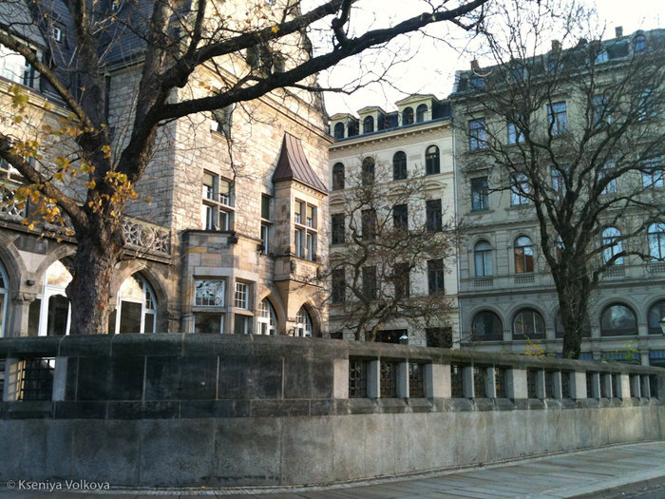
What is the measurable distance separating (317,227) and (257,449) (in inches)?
784

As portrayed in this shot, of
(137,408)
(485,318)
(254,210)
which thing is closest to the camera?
(137,408)

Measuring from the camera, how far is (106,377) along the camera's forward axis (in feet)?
28.4

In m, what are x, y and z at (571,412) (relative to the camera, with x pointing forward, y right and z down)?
(14.77, 5.27, 3.59)

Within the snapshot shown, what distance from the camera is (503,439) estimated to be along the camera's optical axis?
12.3 metres

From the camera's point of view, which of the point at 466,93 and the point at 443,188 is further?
the point at 443,188

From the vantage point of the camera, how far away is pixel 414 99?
4866 centimetres

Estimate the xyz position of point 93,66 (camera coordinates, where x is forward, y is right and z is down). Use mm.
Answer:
(11172, -3989, -3061)

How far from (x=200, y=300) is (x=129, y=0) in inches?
444

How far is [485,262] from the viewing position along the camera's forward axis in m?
43.4

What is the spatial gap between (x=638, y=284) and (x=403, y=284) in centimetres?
2033

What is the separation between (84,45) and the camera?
10.9m

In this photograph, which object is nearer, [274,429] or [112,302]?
[274,429]

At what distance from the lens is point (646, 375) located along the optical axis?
19438 millimetres

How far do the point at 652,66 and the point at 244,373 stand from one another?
50.9ft

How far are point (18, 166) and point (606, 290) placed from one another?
1416 inches

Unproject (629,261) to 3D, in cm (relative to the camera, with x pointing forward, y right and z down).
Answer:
(3834, 1701, 71)

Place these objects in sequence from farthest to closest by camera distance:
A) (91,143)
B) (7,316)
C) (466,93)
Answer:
1. (466,93)
2. (7,316)
3. (91,143)

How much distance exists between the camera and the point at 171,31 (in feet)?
59.8

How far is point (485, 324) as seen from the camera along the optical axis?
4262 cm

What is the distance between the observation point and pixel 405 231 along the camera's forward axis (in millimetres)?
24625

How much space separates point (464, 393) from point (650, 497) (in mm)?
3590

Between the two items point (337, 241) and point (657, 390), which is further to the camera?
point (337, 241)
